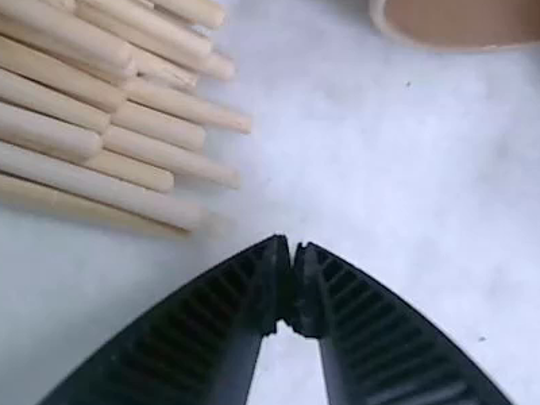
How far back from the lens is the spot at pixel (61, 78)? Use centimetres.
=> The camera is 13.9 centimetres from the spot at pixel (61, 78).
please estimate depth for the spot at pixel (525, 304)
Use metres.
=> Somewhere near 0.169 metres.
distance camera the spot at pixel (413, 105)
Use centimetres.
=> Around 16.2 centimetres.
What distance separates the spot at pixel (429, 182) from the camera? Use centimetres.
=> About 16.4 centimetres.
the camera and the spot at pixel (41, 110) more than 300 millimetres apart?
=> no
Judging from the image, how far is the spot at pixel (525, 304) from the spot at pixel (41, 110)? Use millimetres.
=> Somewhere around 136 millimetres.
